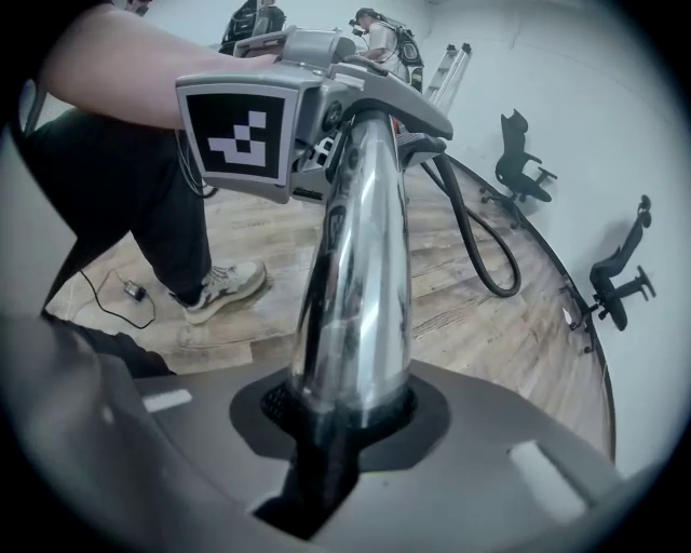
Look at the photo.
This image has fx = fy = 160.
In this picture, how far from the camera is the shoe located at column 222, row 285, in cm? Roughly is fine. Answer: 37
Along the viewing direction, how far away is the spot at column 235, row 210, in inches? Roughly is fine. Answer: 26
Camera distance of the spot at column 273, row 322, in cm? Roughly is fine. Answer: 42
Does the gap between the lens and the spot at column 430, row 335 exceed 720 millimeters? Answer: No.
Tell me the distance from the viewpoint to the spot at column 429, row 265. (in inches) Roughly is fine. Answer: 25
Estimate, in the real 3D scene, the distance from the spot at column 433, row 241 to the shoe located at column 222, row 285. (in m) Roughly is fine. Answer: 0.85
